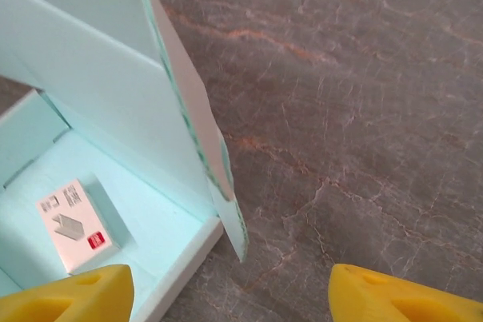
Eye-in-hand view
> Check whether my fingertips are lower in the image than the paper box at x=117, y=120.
yes
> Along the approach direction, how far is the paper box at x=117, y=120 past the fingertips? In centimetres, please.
approx. 7.7 cm
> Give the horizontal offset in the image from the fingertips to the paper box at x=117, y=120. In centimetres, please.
left by 5.5 cm
